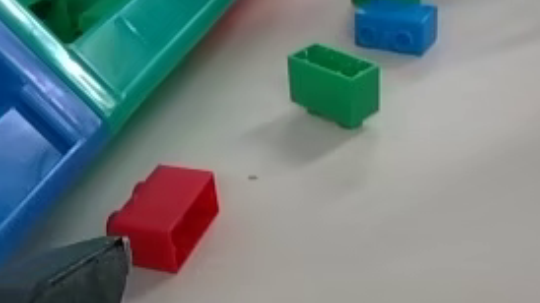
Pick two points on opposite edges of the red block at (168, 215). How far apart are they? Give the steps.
Actual size ≈ 2.4 cm
Opposite edges: (135, 190), (199, 238)
Apparent size = sqrt((199 - 135)^2 + (238 - 190)^2) = 80 px
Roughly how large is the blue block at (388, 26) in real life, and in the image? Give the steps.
Actual size ≈ 3.5 cm
Opposite edges: (356, 23), (436, 31)
Apparent size = sqrt((436 - 356)^2 + (31 - 23)^2) = 80 px
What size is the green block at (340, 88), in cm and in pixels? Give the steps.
Actual size ≈ 3.7 cm
Opposite edges: (289, 70), (380, 102)
Apparent size = sqrt((380 - 289)^2 + (102 - 70)^2) = 96 px
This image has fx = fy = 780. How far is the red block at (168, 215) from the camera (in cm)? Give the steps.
Distance from the camera = focal length * actual size / apparent size = 780 * 2.4 / 80 = 23.4 cm
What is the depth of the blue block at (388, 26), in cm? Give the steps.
Distance from the camera = focal length * actual size / apparent size = 780 * 3.5 / 80 = 34.1 cm
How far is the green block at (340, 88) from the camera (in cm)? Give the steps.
Distance from the camera = focal length * actual size / apparent size = 780 * 3.7 / 96 = 30.1 cm
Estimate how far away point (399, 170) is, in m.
0.267
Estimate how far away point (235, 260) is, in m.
0.233
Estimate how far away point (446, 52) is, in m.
0.337
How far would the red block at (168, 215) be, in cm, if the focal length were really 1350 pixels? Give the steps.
Distance from the camera = focal length * actual size / apparent size = 1350 * 2.4 / 80 = 40.5 cm
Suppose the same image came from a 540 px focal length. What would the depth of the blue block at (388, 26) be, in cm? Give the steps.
Distance from the camera = focal length * actual size / apparent size = 540 * 3.5 / 80 = 23.6 cm
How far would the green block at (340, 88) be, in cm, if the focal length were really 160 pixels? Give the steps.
Distance from the camera = focal length * actual size / apparent size = 160 * 3.7 / 96 = 6.2 cm
